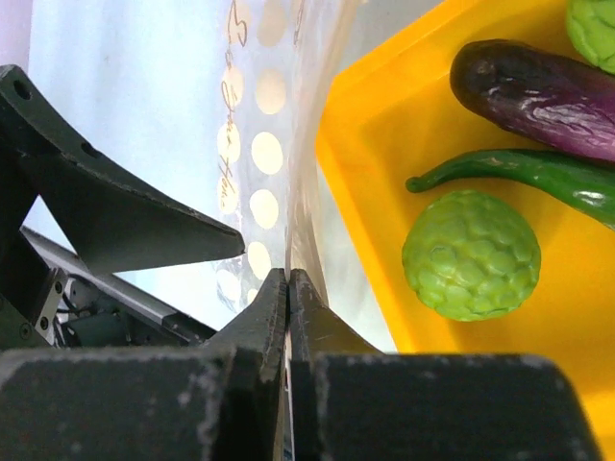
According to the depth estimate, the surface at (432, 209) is 23.6 cm from the camera.
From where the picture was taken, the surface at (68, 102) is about 49.2 cm away.
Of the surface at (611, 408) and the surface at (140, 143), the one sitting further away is the surface at (140, 143).
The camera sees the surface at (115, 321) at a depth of 43.6 cm.
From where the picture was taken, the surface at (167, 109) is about 40.7 cm away.
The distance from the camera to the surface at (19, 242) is 17.1 cm.
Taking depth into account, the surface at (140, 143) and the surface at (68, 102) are 14.6 cm apart.
